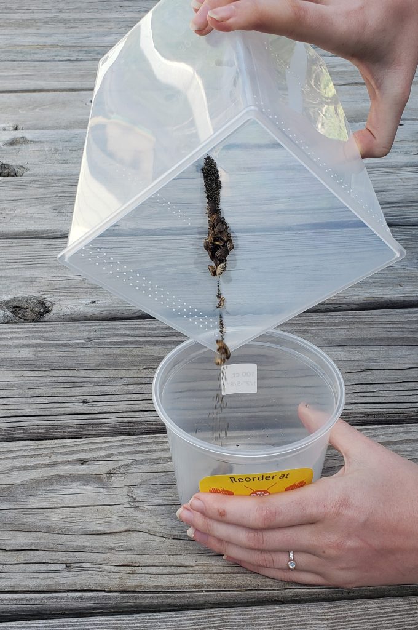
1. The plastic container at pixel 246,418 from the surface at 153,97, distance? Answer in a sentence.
The Euclidean distance from the plastic container at pixel 246,418 to the surface at 153,97 measures 0.239 metres.
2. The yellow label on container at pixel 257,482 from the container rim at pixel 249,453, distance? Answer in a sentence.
The Euclidean distance from the yellow label on container at pixel 257,482 to the container rim at pixel 249,453 measures 0.025 metres.
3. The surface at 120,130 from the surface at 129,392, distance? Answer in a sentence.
The Euclidean distance from the surface at 120,130 to the surface at 129,392 measures 0.198 metres.
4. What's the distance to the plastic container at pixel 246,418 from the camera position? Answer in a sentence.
The plastic container at pixel 246,418 appears at a camera distance of 0.702 metres.
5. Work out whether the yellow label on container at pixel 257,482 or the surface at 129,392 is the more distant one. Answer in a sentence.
In terms of distance to the camera, between the yellow label on container at pixel 257,482 and the surface at 129,392 the larger belongs to the surface at 129,392.
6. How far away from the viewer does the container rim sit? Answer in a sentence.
Measured from the camera, the container rim is 0.570 metres away.
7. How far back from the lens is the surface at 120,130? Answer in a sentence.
The range from the camera to the surface at 120,130 is 0.580 metres.
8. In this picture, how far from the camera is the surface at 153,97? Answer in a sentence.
From the lens, the surface at 153,97 is about 0.575 metres away.
